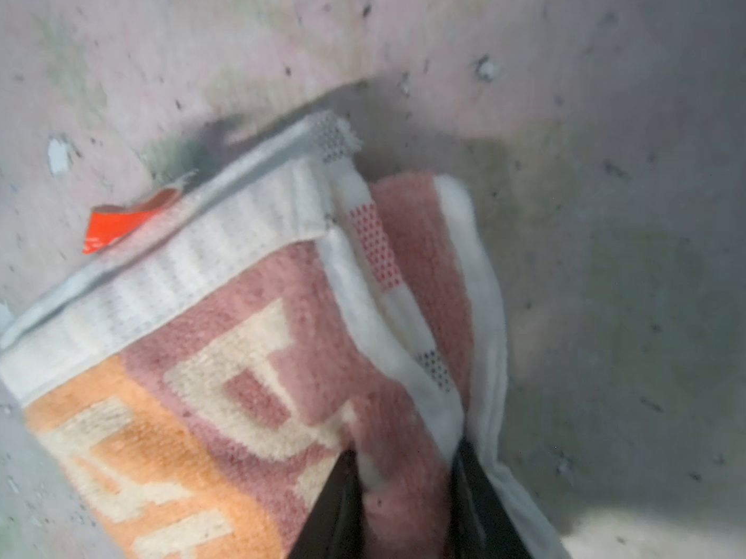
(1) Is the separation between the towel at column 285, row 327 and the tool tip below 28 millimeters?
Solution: No.
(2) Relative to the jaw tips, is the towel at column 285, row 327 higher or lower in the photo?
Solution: Higher.
